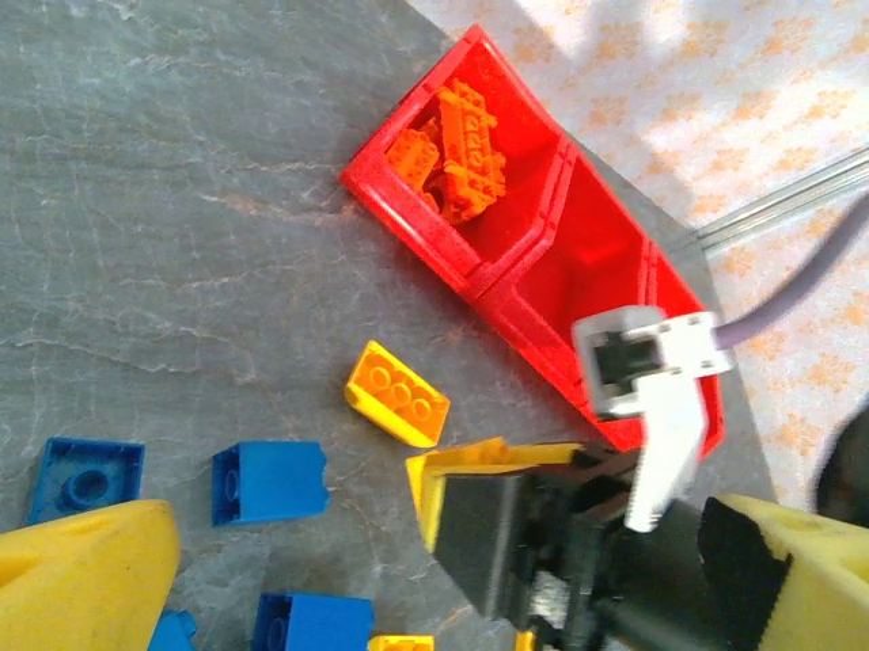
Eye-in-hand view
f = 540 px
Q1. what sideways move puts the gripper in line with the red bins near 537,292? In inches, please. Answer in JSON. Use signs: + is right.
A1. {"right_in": 3.5}

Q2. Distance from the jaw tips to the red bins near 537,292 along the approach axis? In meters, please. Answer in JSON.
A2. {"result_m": 0.368}

